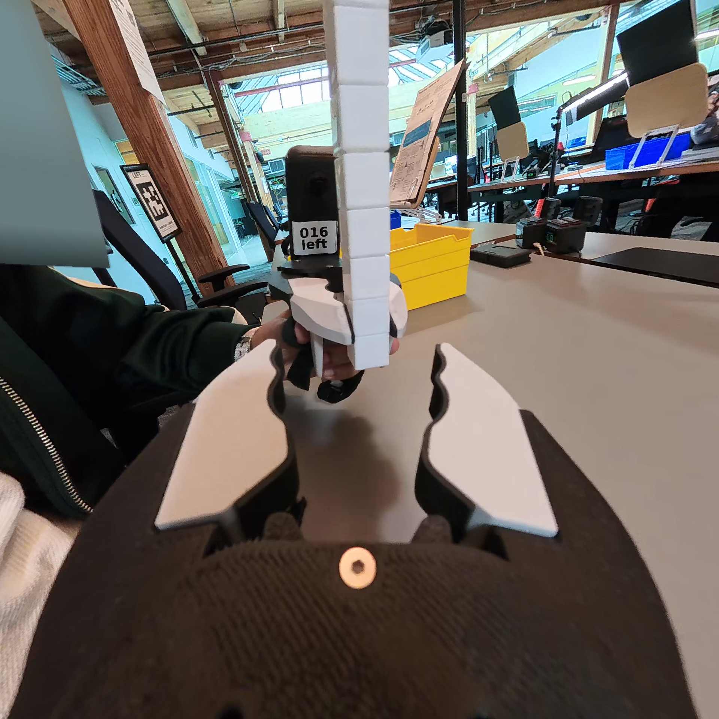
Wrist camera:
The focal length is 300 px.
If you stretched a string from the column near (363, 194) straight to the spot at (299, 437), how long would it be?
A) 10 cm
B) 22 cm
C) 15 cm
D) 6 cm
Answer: B)
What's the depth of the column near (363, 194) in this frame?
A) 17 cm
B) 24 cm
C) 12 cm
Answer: C)
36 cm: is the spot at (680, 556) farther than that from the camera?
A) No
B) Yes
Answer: A)
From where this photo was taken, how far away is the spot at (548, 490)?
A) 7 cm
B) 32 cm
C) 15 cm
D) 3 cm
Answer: A)
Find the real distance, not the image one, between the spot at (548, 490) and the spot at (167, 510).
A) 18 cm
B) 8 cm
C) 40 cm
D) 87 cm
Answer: B)
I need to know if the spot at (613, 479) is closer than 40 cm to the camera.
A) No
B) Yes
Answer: B)
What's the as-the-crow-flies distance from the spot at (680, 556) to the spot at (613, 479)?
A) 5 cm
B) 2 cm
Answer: A)
